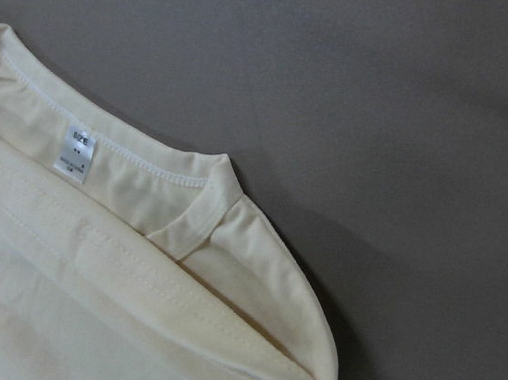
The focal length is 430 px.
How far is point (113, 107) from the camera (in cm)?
23.6
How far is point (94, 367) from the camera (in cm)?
24.0
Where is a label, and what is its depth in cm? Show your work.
Location: (75, 157)
Edge pixels: (67, 176), (84, 132)
Size in the image = √((84 − 67)² + (176 − 132)²) = 47 px
Real size ≈ 2.8 cm
Depth = focal length × real size / size in the image = 430 × 2.8 / 47 = 25.6 cm
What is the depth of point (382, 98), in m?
0.186
